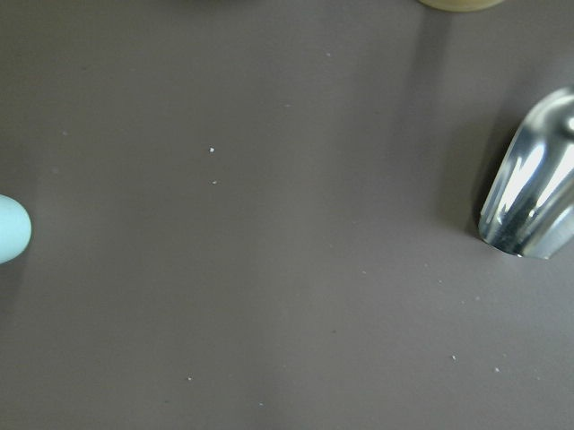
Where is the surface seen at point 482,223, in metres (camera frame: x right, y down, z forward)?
(0.168, 0.009, 0.359)

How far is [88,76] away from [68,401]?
283 mm

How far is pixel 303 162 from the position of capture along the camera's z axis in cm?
36.1

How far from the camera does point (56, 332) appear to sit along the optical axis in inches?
14.09

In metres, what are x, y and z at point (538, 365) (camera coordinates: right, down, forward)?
(0.220, 0.133, 0.362)

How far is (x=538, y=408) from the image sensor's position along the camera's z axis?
0.362 metres

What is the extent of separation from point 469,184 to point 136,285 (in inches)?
11.89

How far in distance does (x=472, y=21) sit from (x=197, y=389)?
40.1cm

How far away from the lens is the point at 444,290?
0.362 m

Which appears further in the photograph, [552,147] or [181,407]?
[181,407]

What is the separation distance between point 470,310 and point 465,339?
0.026 m

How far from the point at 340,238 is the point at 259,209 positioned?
0.075 meters

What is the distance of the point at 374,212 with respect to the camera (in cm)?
36.1

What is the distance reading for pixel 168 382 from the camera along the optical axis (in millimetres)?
359

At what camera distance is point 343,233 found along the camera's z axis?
361 mm

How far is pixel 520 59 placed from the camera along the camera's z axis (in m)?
0.363

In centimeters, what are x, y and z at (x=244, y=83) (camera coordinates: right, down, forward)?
(-3.8, -11.3, 36.0)

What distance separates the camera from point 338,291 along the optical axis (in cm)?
36.1

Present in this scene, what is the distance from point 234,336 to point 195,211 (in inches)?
4.45
